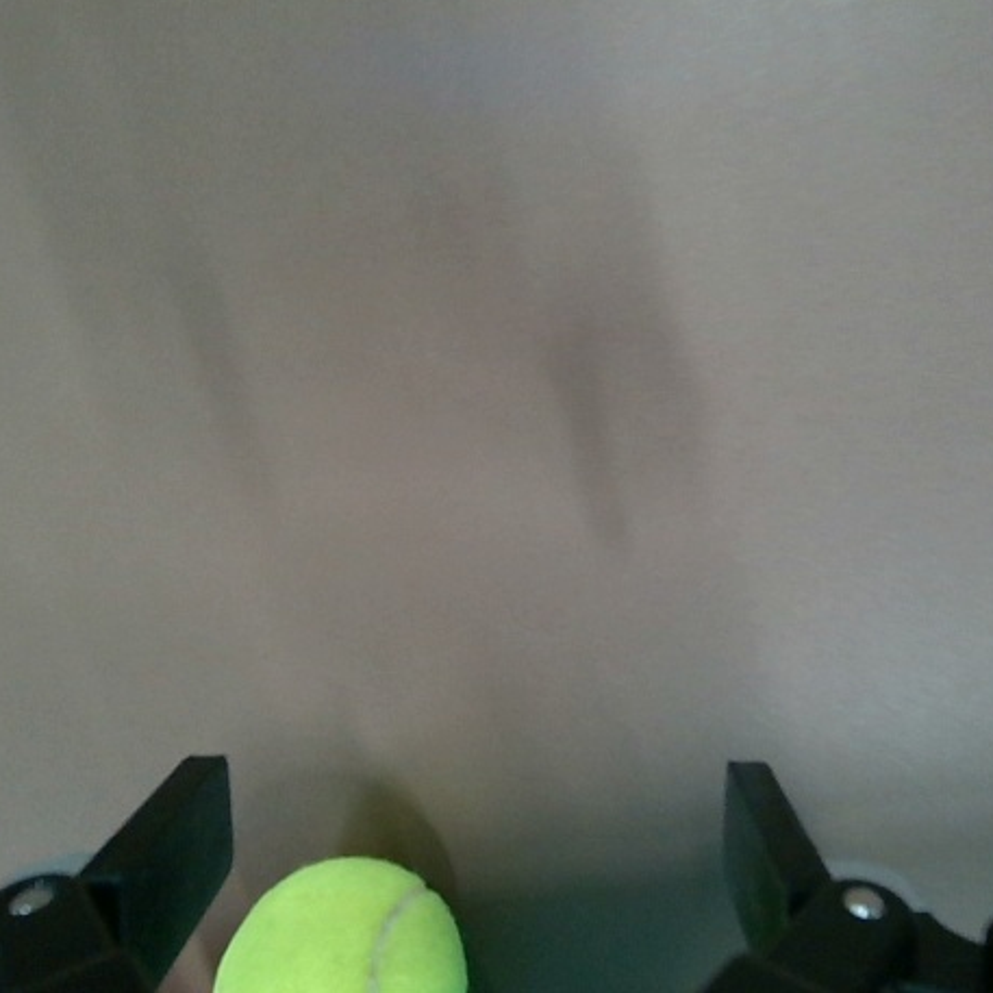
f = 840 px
Q1. Figure out whether the tennis ball seen at (342,928) lies left or right of the hand.
A1. Left

Q2. I want to point straight at the tennis ball seen at (342,928). In my camera view, up or down?
A2. Down

Q3. how far is the tennis ball seen at (342,928) in front of gripper along the direction its pointing
[inches]
A3. Approximately 1.4 inches

